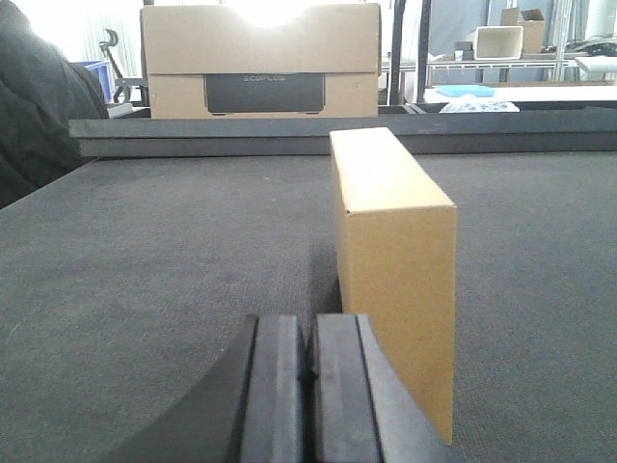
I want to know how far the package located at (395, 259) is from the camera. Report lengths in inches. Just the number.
10
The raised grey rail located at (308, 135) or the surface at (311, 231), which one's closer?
surface at (311, 231)
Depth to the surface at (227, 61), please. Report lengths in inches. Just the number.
39
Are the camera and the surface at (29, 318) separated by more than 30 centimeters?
yes
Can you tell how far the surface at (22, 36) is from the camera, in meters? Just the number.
1.19
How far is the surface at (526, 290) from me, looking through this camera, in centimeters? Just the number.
46
